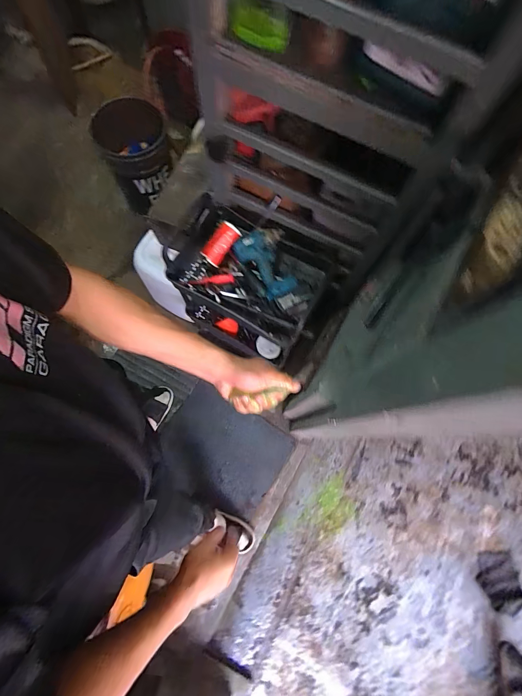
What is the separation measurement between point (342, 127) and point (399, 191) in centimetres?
16.6

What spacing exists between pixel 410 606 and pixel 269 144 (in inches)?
63.29

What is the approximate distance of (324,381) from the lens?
2.860 ft

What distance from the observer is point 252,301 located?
0.90 meters

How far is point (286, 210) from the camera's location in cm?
85.0

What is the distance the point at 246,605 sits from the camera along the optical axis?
1.19 metres

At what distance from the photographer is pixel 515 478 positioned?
4.390ft

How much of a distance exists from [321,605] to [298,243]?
51.80 inches

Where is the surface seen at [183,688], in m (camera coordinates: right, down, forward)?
(-0.247, 1.087, 1.027)

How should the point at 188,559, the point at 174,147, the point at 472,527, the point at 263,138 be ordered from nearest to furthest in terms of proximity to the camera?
the point at 188,559
the point at 263,138
the point at 472,527
the point at 174,147

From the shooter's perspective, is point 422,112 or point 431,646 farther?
point 431,646

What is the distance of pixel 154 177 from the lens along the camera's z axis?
1399 mm

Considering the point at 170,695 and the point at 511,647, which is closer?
the point at 170,695

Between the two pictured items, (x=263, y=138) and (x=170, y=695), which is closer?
(x=263, y=138)

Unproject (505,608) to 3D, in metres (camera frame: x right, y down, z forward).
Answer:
(0.924, 0.985, 1.214)

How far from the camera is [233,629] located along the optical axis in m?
1.16

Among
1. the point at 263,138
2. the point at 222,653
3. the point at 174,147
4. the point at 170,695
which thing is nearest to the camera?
the point at 263,138

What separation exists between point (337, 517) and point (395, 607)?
1.207ft

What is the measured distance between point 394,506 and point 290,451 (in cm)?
48.4

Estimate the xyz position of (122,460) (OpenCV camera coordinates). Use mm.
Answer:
(-158, 128, 367)

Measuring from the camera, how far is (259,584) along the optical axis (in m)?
1.22

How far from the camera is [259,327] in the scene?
861 mm

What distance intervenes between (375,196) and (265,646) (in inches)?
59.01
